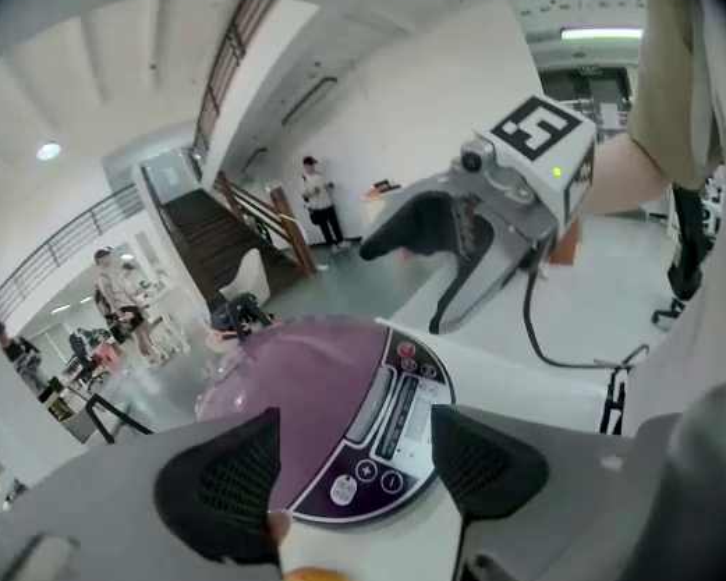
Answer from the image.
The spot at pixel (180, 332): how much farther than the spot at pixel (351, 473)?
(A) 1.379 metres
(B) 1.988 metres

B

The spot at pixel (361, 170): how much farther than the panel at (383, 422)?
(A) 2.680 metres
(B) 1.395 metres

A

The spot at pixel (500, 304): how much farther than the spot at pixel (300, 484)?
(A) 6.960 metres
(B) 3.214 metres
(C) 1.484 metres

C

Say how far the panel at (383, 422) is from the spot at pixel (300, 484).
(A) 0.152 metres
(B) 0.081 metres

B

what depth is the spot at pixel (436, 186) at
(A) 0.098 metres
(B) 0.054 metres
(C) 0.030 metres
(D) 0.178 metres

D

what depth is the spot at pixel (417, 293) at
(A) 1.732 metres
(B) 3.777 metres
(C) 0.794 metres

A

Length of the straight line joining the spot at pixel (500, 304) and the spot at pixel (180, 332)?
(A) 0.755 metres
(B) 1.638 metres
(C) 0.348 metres
(D) 3.552 metres

D

